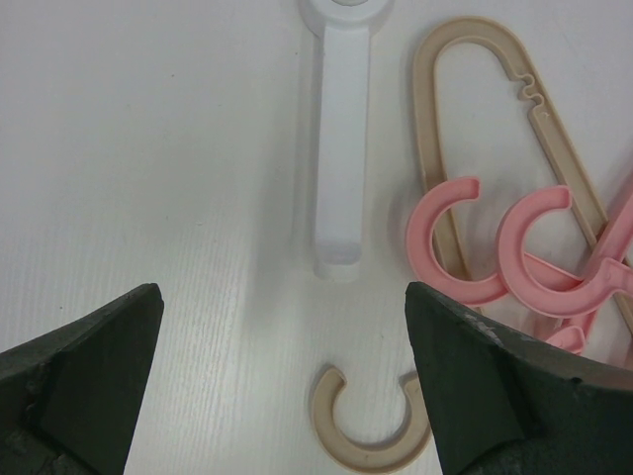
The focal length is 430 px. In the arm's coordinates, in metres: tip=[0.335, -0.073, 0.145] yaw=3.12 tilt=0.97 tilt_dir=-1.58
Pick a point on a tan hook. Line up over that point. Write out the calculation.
Tan hook: pixel (360, 454)
Going straight down, the gripper lands at: (288, 284)
Error right in the image ≈ 0.045 m
Error up in the image ≈ -0.109 m
Image right, in the arm's axes = (cos(yaw), sin(yaw)) = (cos(3.12), sin(3.12)) = (-1.000, 0.022)
Image up, in the arm's axes = (-sin(yaw), cos(yaw)) = (-0.022, -1.000)
Move = error right × image right + error up × image up = 0.045 × (-1.000, 0.022) + (-0.109) × (-0.022, -1.000) = (-0.043, 0.110) m
New position = tip + move = (0.335, -0.073) + (-0.043, 0.110) = (0.292, 0.037) m
Length of the move = √((-0.043)² + 0.110²) = 0.118 m
Lined up before the move (within 0.02 m)? 0.118 ≥ 0.02, so no
